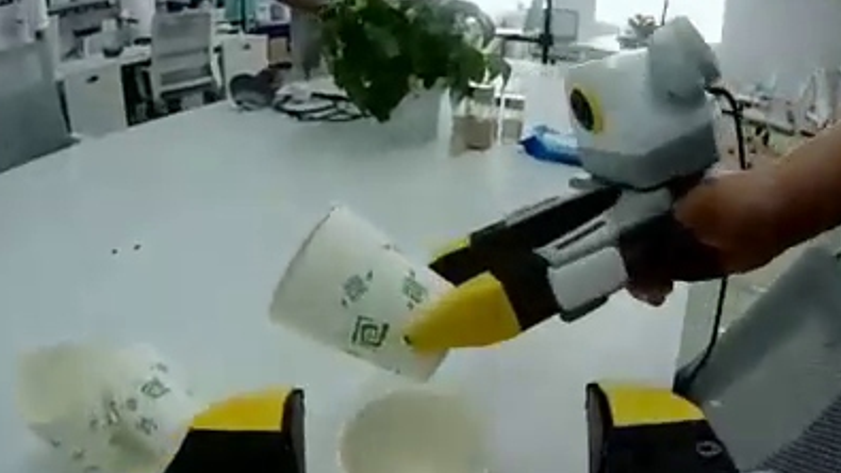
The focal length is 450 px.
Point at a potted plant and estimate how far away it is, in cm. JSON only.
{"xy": [397, 52], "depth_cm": 76.6}
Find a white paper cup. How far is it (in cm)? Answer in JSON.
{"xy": [411, 450], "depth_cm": 20.1}
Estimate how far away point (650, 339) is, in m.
0.393
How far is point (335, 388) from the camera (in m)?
0.330
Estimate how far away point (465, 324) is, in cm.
18.8
